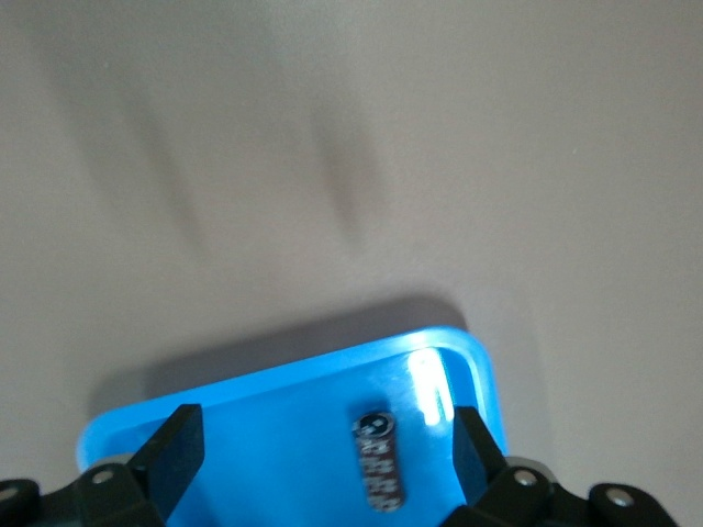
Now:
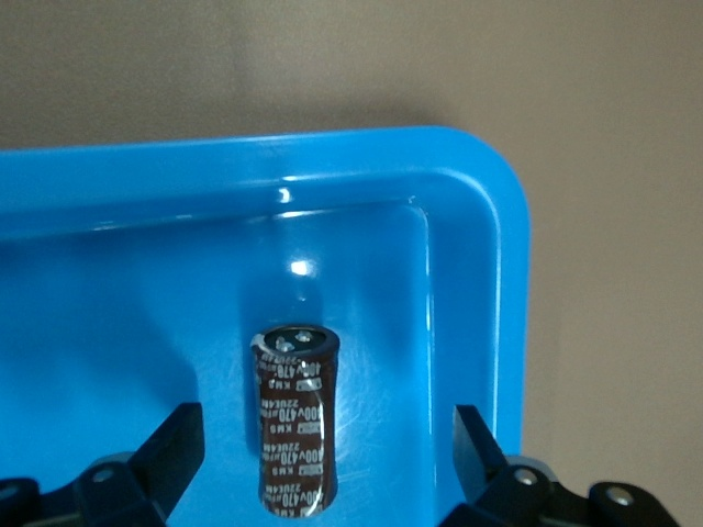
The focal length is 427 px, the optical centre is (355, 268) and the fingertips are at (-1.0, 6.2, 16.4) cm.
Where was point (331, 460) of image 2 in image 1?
[400, 483]
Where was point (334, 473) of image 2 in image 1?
[403, 489]
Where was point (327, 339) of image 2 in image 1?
[389, 425]
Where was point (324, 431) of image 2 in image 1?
[395, 469]
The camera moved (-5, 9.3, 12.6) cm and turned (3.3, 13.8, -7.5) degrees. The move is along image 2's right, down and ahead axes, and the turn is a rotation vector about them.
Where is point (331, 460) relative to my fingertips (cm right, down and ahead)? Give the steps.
In image 1: (400, 483)
Lens distortion: small
With the camera's turn undone = (400, 483) rotated by (-3.3, -13.8, 7.5) degrees = (265, 515)
Parallax in x = 265 - 331 = -66 px
Pixels from centre = 265 - 355 = -90 px
Depth = (focal length * move right - pixels from centre * move ahead) / parallax = (427 * (-5) - (-90) * 12.6) / (-66) = (-2135 - (-1134)) / (-66) = -1001 / (-66) = 15.2 cm
Right of the camera = (x - centre x) * depth / focal length = (331 - 355) * 15.2 / 427 = -0.9 cm
Down from the camera = (y - centre y) * depth / focal length = (460 - 268) * 15.2 / 427 = 6.8 cm
Offset = (right, down, depth) - fingertips = (-0.9, 6.8, 15.2) - (-1.0, 6.2, 16.4) = (0.1, 0.6, -1.2) cm
Between the fingers? yes
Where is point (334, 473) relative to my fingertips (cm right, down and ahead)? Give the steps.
In image 1: (403, 489)
Lens distortion: small
With the camera's turn undone = (403, 489) rotated by (-3.3, -13.8, 7.5) degrees = (267, 521)
Parallax in x = 267 - 334 = -67 px
Pixels from centre = 267 - 355 = -88 px
Depth = (focal length * move right - pixels from centre * move ahead) / parallax = (427 * (-5) - (-88) * 12.6) / (-67) = (-2135 - (-1108.8)) / (-67) = -1026.2 / (-67) = 15.3 cm
Right of the camera = (x - centre x) * depth / focal length = (334 - 355) * 15.3 / 427 = -0.8 cm
Down from the camera = (y - centre y) * depth / focal length = (473 - 268) * 15.3 / 427 = 7.3 cm
Offset = (right, down, depth) - fingertips = (-0.8, 7.3, 15.3) - (-1.0, 6.2, 16.4) = (0.2, 1.1, -1.1) cm
Between the fingers? maybe
